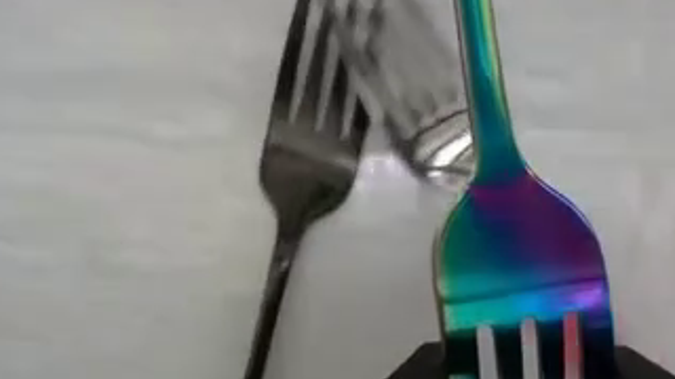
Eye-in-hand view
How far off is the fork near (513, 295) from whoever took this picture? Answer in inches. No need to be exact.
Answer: About 4 inches
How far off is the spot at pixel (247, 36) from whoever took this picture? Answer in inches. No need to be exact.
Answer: About 8 inches
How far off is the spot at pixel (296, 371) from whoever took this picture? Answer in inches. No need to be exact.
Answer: About 7 inches
